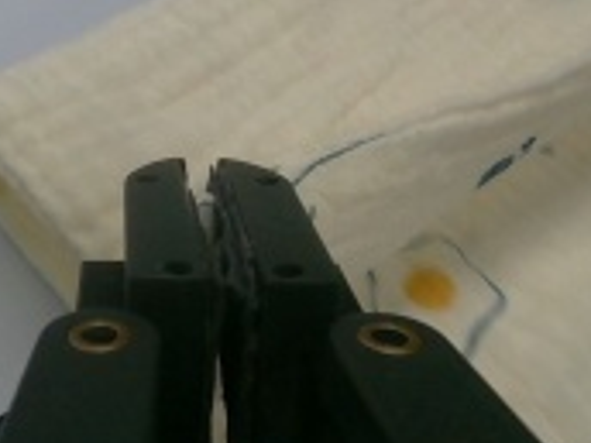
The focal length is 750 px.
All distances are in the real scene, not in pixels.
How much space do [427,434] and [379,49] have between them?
143 millimetres

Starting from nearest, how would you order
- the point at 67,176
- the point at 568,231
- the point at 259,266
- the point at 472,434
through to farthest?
the point at 472,434
the point at 259,266
the point at 67,176
the point at 568,231

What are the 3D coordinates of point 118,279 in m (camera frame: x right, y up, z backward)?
(-0.022, -0.007, -0.092)

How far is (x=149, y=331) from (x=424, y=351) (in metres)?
0.028

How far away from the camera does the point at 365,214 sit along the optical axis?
15.3 centimetres

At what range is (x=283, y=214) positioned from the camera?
0.100 meters

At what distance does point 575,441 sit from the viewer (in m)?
0.141

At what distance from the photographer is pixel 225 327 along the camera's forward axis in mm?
95

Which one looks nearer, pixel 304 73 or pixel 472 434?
pixel 472 434

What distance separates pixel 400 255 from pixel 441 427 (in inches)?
3.86

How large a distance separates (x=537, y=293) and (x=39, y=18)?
5.42 inches

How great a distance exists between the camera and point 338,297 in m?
0.085

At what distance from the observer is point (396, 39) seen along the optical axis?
0.198m

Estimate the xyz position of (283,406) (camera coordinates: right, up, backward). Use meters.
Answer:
(-0.002, -0.021, -0.085)

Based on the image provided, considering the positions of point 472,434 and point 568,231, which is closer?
point 472,434

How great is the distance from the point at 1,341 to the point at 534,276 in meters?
0.110

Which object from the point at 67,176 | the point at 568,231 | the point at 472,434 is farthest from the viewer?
the point at 568,231

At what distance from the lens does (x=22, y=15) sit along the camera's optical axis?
0.191 meters

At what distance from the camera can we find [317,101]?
0.591 ft

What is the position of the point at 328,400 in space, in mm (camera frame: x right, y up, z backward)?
(3, -18, -77)

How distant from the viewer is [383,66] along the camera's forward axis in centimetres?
19.1
